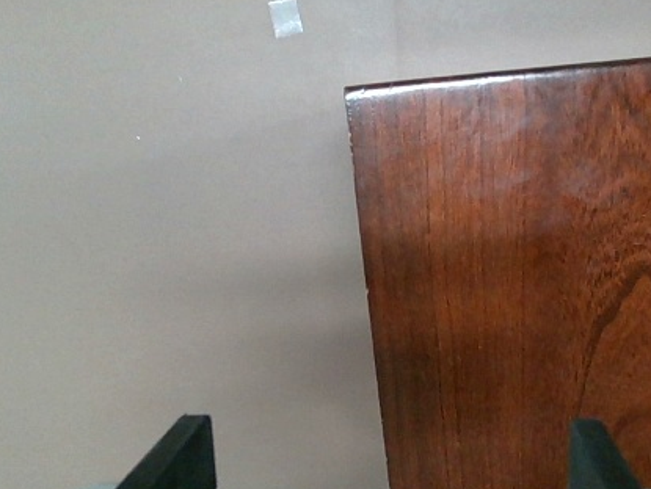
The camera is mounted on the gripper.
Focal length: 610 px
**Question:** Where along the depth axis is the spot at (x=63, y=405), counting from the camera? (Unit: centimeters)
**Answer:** The camera sees the spot at (x=63, y=405) at a depth of 61.4 centimeters.

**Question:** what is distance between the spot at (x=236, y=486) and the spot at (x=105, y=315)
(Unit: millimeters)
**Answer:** The actual distance between the spot at (x=236, y=486) and the spot at (x=105, y=315) is close to 208 millimeters.

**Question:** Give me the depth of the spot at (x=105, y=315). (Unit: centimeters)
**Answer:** From the viewpoint of this photo, the spot at (x=105, y=315) is 59.2 centimeters away.

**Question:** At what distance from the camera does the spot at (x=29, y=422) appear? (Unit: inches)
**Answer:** The spot at (x=29, y=422) has a depth from the camera of 24.5 inches.

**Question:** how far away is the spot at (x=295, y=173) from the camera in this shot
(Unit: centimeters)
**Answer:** The distance from the camera to the spot at (x=295, y=173) is 54.6 centimeters.

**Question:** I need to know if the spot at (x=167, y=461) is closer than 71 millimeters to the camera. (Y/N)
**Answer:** N

